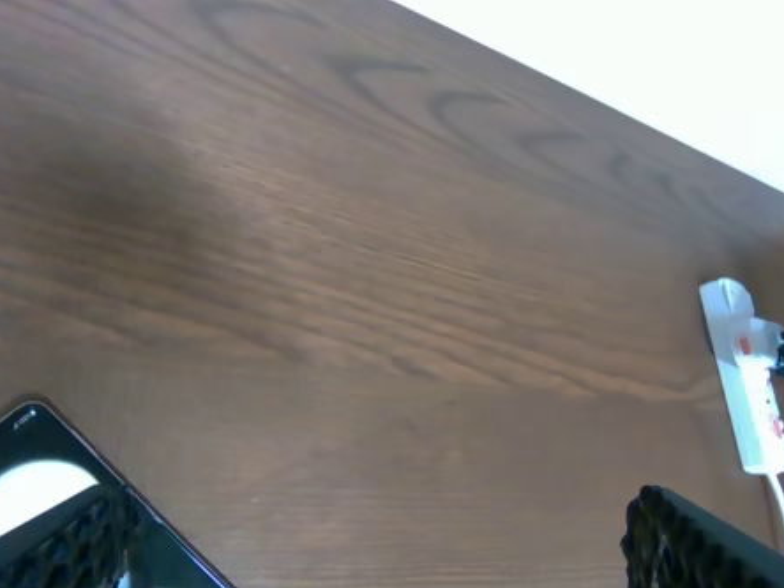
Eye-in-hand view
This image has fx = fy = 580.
How far is the phone from where the fingertips are?
A: 5.0 inches
B: 9.4 inches
Answer:
B
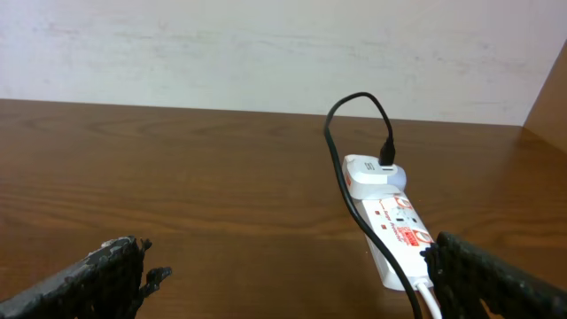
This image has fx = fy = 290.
How far is the white adapter from where the fingertips are?
A: 10.3 inches
B: 6.3 inches
Answer:
A
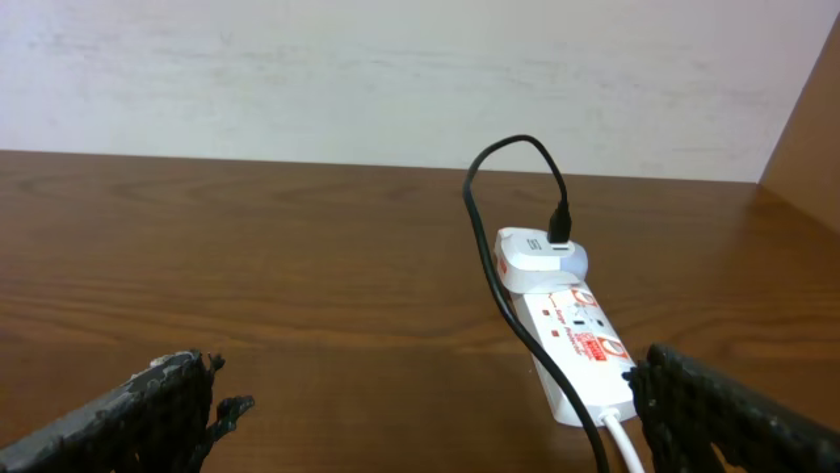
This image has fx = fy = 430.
How far is the white adapter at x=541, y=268 from where the fingertips are?
A: 5.7 inches
B: 3.2 inches
C: 10.2 inches
Answer:
C
